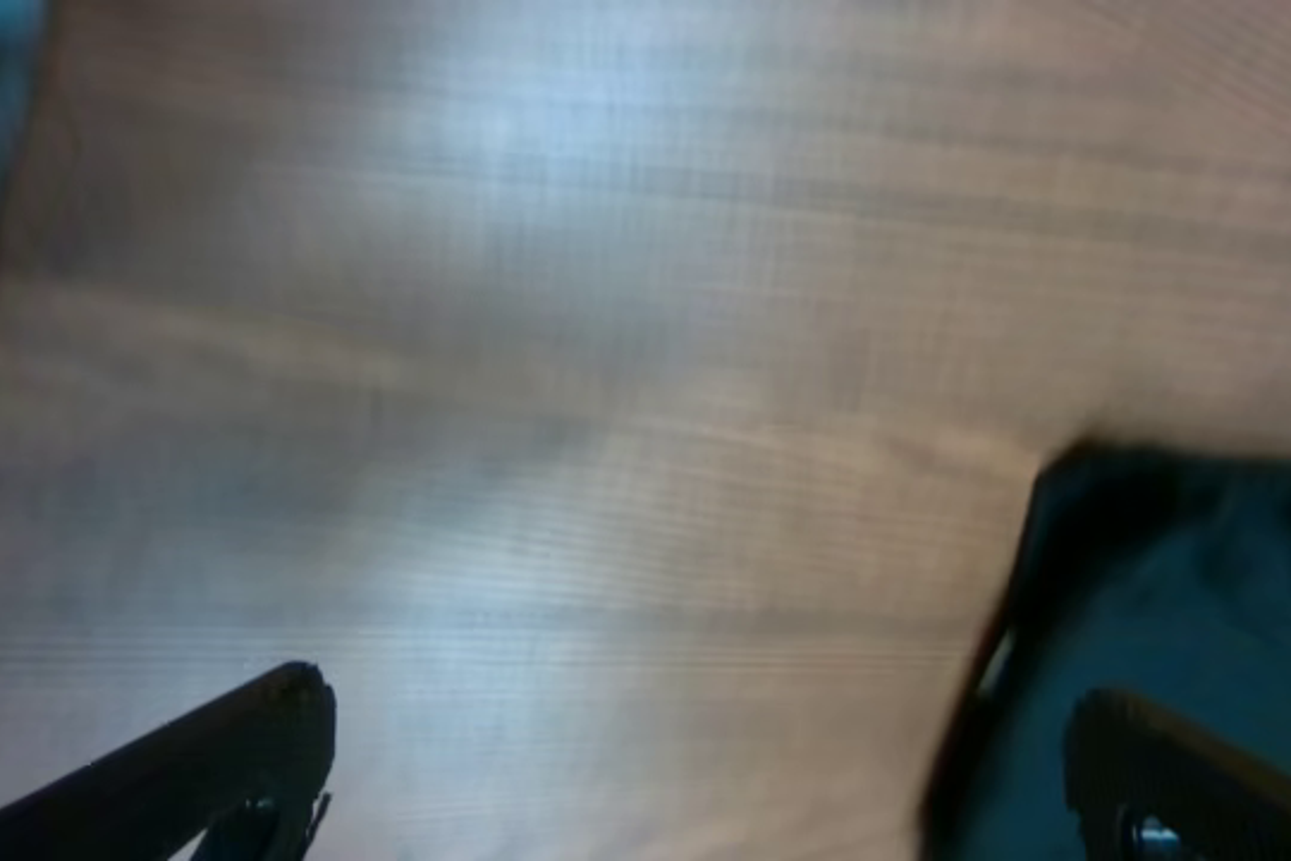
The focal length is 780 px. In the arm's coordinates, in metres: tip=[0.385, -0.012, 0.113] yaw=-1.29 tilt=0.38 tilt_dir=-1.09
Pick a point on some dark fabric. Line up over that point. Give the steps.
Dark fabric: at (1215, 582)
Going straight down, the gripper lands at: (529, 398)
Offset right in the picture ≈ 0.251 m
Offset up in the picture ≈ -0.096 m
Picture right, in the arm's axes = (cos(yaw), sin(yaw)) = (cos(-1.29), sin(-1.29)) = (0.277, -0.961)
Picture up, in the arm's axes = (-sin(yaw), cos(yaw)) = (0.961, 0.277)
Move = offset right * picture right + offset up * picture up = 0.251 * (0.277, -0.961) + (-0.096) * (0.961, 0.277) = (-0.023, -0.268) m
Target = tip + move = (0.385, -0.012) + (-0.023, -0.268) = (0.362, -0.280) m
Distance to move = sqrt((-0.023)^2 + (-0.268)^2) = 0.269 m
Lined up before moving (within 0.02 m)? 0.269 >= 0.02, so no
